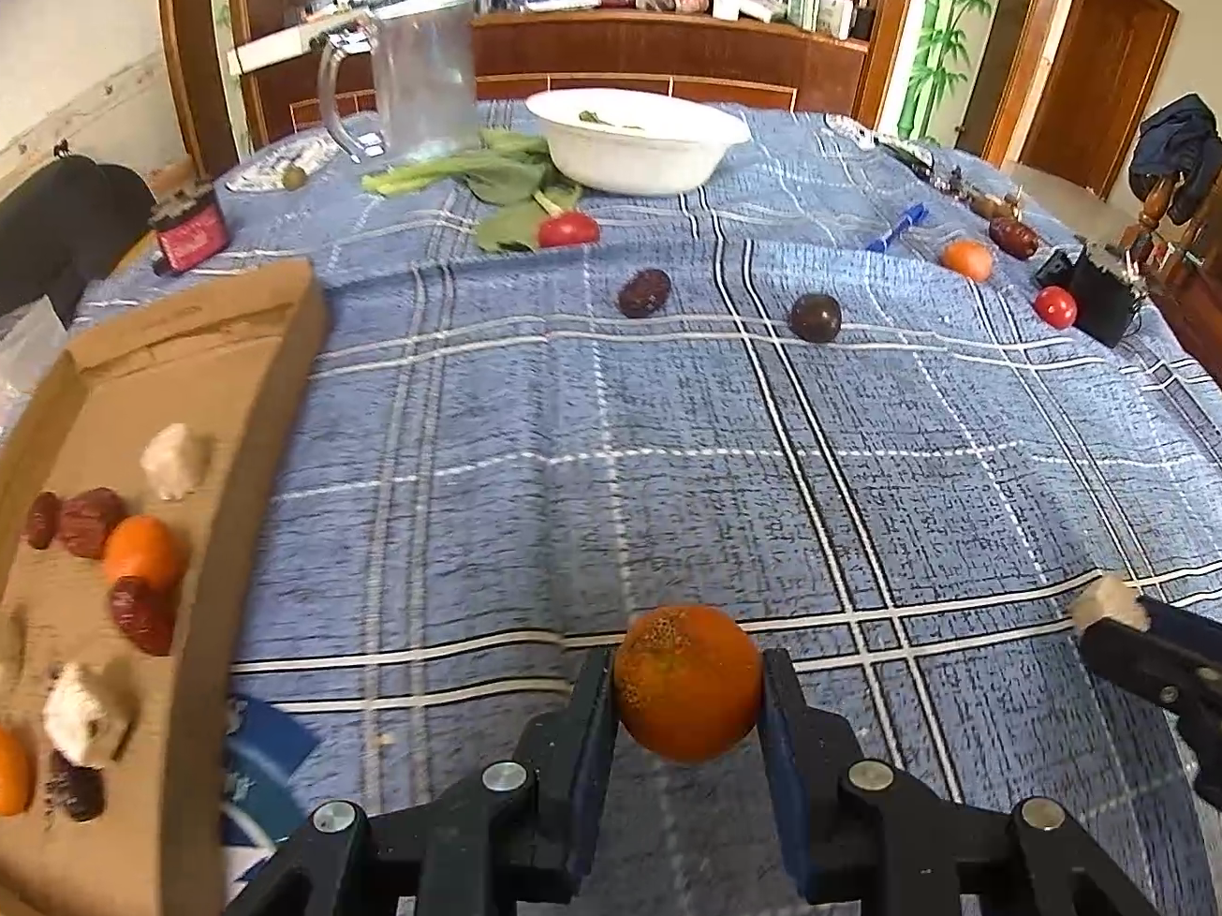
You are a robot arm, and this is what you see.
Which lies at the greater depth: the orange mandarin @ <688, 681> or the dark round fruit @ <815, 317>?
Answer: dark round fruit
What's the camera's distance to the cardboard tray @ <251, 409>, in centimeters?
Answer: 16
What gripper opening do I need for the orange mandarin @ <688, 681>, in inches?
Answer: 1
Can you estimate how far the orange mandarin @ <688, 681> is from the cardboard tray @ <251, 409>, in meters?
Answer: 0.18
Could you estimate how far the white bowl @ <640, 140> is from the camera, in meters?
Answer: 0.28
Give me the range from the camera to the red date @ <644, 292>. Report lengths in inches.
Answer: 10
